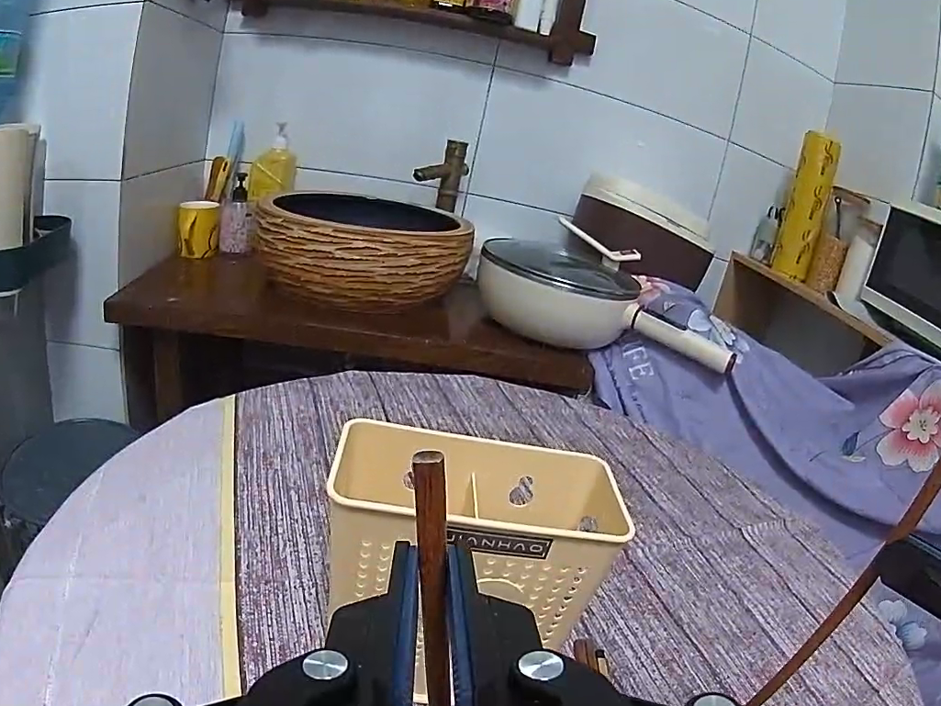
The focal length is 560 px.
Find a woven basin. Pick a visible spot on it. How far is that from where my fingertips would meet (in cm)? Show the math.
Where the fingertips would meet: at (433, 558), depth: about 13.1 cm
Woven basin: at (341, 251), depth: about 79.7 cm
Ahead = object depth - fingertip depth = 79.7 - 13.1 = 66.6 cm
Right of the fingertips: about -13.6 cm
Down from the fingertips: about -27.1 cm
Distance = sqrt(ahead^2 + right^2 + down^2) = sqrt(66.6^2 + (-13.6)^2 + (-27.1)^2) = 73.2 cm
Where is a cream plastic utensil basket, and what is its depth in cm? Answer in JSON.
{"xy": [530, 504], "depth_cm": 31.4}
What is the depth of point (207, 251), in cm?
103.0
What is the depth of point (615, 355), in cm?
90.2
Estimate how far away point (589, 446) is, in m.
0.638
